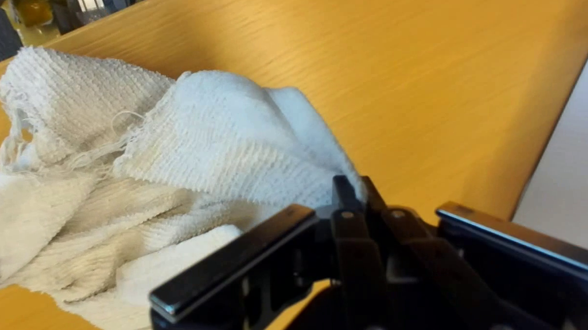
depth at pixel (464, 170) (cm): 39.1
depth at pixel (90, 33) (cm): 27.1
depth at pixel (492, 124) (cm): 38.5
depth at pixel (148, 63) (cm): 28.7
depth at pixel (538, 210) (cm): 39.7
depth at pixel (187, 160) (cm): 18.2
